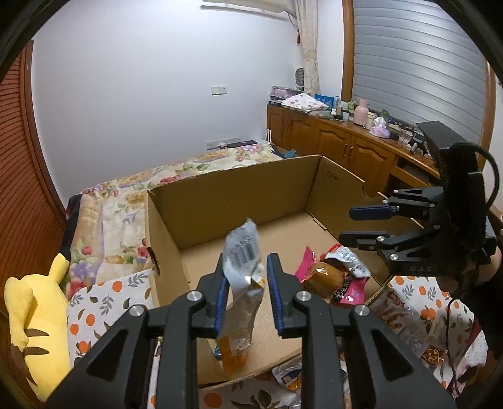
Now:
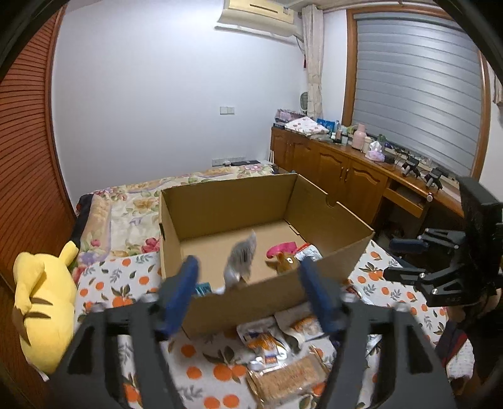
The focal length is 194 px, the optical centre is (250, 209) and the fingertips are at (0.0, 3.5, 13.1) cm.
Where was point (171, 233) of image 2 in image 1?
[165, 244]
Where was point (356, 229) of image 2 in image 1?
[399, 223]
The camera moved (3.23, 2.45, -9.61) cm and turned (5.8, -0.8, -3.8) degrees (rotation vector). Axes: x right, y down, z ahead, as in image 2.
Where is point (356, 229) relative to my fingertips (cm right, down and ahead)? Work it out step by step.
Same point in image 1: (399, 223)
Lens distortion: too large to triangulate
Depth: about 29.9 cm
Right of the camera: about 18.4 cm
Down from the camera: about 3.6 cm
Offset = (right, down, depth) - fingertips = (18.4, 3.6, 29.9) - (0.0, 3.5, 13.1) = (18.4, 0.1, 16.8) cm
Between the fingers? no
